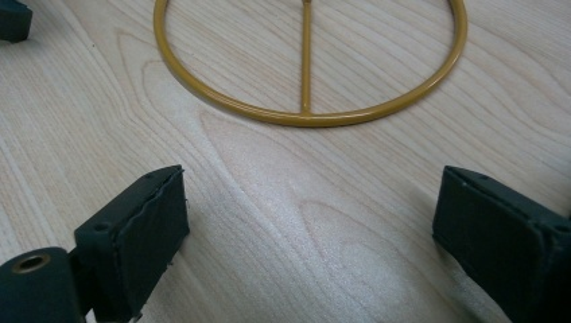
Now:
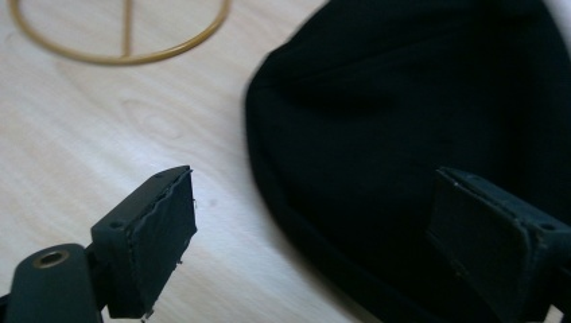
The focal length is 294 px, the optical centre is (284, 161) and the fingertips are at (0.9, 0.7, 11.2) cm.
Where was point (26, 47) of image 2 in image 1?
[165, 83]
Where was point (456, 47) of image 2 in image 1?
out of view
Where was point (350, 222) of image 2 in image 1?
out of view
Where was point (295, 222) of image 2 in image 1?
out of view
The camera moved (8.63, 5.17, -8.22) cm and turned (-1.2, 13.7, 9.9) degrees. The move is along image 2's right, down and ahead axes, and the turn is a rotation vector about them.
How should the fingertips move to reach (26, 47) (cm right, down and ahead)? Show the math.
In image 1: (165, 83)
Lens distortion: small
Without the rotation = (165, 83) rotated by (1.2, -13.7, -9.9) degrees = (57, 96)
Parallax in y = 96 - 47 = 49 px
Pixels from centre = 96 - 161 = -65 px
Depth = (focal length * move down - pixels from centre * move ahead) / parallax = (294 * 5.17 - (-65) * (-8.22)) / 49 = (1519.98 - 534.3) / 49 = 985.68 / 49 = 20.1 cm
Right of the camera ~ -17.9 cm
Down from the camera ~ -7.8 cm
Offset = (right, down, depth) - fingertips = (-17.9, -7.8, 20.1) - (0.9, 0.7, 11.2) = (-18.8, -8.5, 8.9) cm
Between the fingers? no
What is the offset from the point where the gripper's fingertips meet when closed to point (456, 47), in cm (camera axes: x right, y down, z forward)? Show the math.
In image 1: out of view, so can't triangulate
Depth by eye ~ 14.1 cm
Right of the camera = (x - centre x) * depth / focal length = (456 - 284) * 14.1 / 294 = 8.2 cm
Down from the camera = (y - centre y) * depth / focal length = (47 - 161) * 14.1 / 294 = -5.5 cm
Offset = (right, down, depth) - fingertips = (8.2, -5.5, 14.1) - (0.9, 0.7, 11.2) = (7.3, -6.2, 2.9) cm
Between the fingers? no
